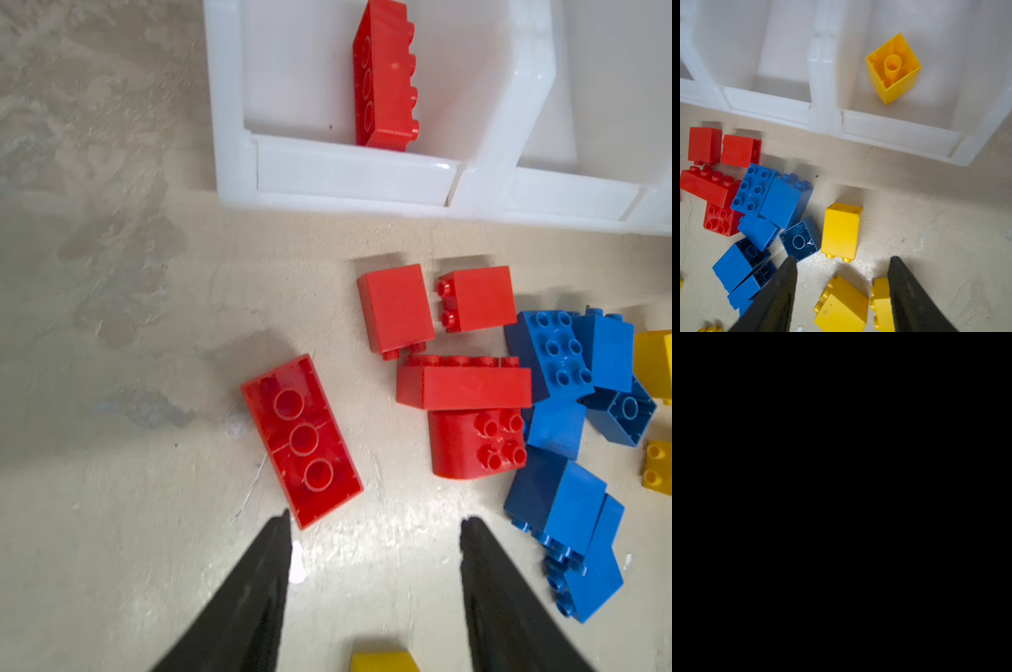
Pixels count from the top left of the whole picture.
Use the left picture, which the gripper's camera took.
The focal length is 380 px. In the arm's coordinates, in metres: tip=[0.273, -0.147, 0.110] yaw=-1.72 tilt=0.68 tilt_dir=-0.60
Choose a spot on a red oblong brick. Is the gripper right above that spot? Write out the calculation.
Red oblong brick: at (302, 438)
Spot straight below the gripper: (316, 472)
Gap right in the image: about -0.006 m
Gap up in the image: about 0.014 m
Image right, in the arm's axes = (cos(yaw), sin(yaw)) = (cos(-1.72), sin(-1.72)) = (-0.149, -0.989)
Image up, in the arm's axes = (-sin(yaw), cos(yaw)) = (0.989, -0.149)
Move = gap right * image right + gap up * image up = -0.006 * (-0.149, -0.989) + 0.014 * (0.989, -0.149) = (0.015, 0.004) m
New position = tip + move = (0.273, -0.147) + (0.015, 0.004) = (0.288, -0.143) m
Length of the move = sqrt(0.015^2 + 0.004^2) = 0.016 m
Lined up (within 0.02 m)? 0.016 < 0.02, so yes
